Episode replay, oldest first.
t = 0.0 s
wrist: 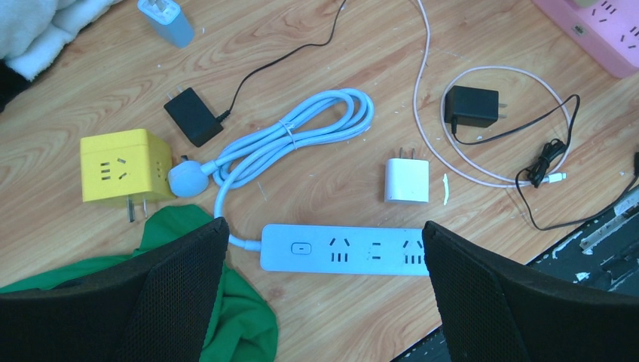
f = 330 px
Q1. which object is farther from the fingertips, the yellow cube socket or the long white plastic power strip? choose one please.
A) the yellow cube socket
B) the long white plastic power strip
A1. A

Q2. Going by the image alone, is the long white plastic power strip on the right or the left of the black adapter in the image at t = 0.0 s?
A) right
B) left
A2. A

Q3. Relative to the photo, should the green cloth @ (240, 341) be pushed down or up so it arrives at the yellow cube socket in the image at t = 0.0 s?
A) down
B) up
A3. B

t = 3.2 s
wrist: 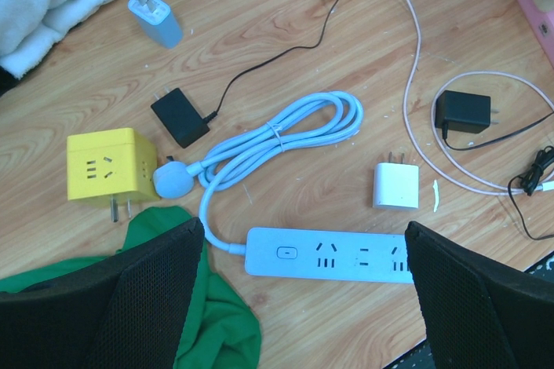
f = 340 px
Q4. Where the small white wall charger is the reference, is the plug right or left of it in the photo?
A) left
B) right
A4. B

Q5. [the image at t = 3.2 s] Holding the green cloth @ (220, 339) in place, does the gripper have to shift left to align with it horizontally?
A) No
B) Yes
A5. B

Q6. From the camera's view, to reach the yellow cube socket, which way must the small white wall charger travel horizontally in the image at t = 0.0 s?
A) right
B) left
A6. B

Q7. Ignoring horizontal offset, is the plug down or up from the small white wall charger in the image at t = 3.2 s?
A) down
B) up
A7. A

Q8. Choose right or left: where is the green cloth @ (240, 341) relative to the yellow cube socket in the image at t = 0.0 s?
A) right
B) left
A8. A

